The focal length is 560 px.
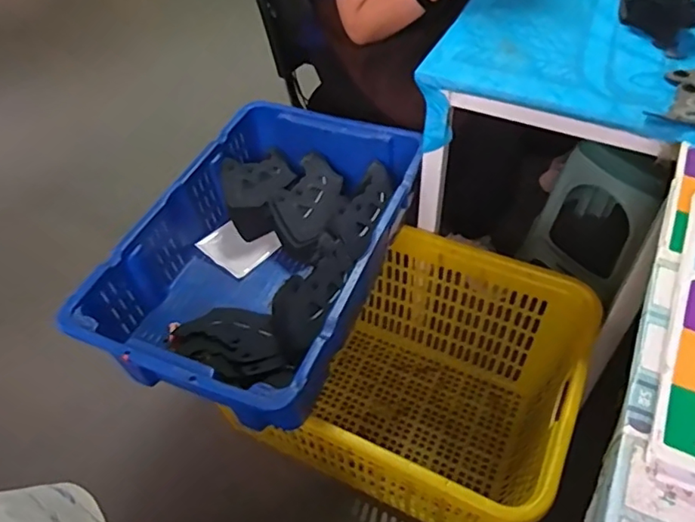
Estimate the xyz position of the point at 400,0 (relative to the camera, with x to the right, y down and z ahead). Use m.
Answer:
(0.107, -0.532, 1.145)

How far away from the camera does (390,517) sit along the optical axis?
48.39 inches

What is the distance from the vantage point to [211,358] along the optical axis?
1.01 meters

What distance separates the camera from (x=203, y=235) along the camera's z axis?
4.040ft

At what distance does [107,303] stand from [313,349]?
420mm

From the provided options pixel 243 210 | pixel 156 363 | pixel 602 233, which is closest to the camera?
pixel 156 363

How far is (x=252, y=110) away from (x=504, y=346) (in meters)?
0.81

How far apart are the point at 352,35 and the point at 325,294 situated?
578 millimetres

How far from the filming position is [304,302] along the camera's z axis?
100.1 centimetres

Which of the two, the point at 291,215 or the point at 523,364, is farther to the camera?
the point at 523,364

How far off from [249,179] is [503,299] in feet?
2.04

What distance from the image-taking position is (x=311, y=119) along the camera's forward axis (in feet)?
4.13

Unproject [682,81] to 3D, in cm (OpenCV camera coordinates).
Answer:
(53.1, -28.4, 89.2)

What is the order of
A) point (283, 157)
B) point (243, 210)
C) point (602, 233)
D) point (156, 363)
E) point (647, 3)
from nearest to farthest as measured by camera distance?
point (156, 363) → point (647, 3) → point (243, 210) → point (283, 157) → point (602, 233)

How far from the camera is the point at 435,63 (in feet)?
3.19

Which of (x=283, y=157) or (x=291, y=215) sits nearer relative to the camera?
(x=291, y=215)

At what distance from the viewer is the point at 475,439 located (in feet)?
4.40

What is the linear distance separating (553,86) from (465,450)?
0.84m

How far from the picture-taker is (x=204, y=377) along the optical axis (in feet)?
2.73

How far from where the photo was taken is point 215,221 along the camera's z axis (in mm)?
1253

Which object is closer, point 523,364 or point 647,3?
point 647,3

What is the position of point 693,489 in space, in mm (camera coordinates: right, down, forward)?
(301, 199, 490)

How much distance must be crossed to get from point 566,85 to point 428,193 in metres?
0.37
